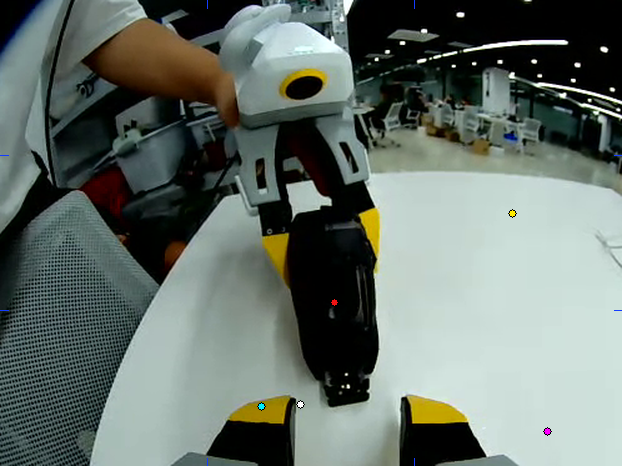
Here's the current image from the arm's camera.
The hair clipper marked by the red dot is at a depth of 5.1 in.
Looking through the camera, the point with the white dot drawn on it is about 5.2 in away.
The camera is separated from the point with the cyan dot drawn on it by 3.3 in.
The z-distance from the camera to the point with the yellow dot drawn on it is 11.8 in.
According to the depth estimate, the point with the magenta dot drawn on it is 2.8 in from the camera.
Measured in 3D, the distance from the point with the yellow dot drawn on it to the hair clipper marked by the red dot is 13.1 in.
